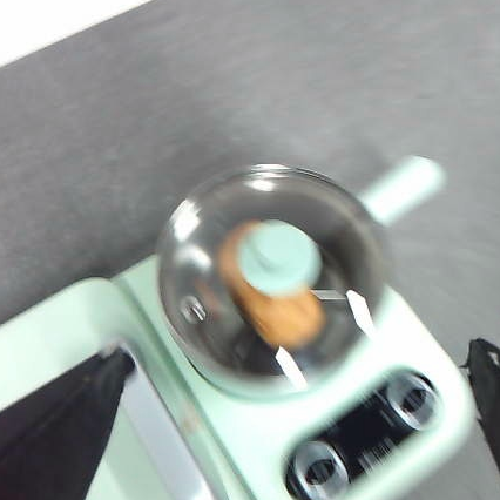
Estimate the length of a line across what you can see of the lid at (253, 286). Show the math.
Physical size ≈ 15.5 cm
Opposite edges: (179, 345), (359, 203)
Size in pixels = sqrt((359 - 179)^2 + (345 - 203)^2) = 229 px
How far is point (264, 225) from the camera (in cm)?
32.5
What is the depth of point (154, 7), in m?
0.631
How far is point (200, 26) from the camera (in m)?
0.623
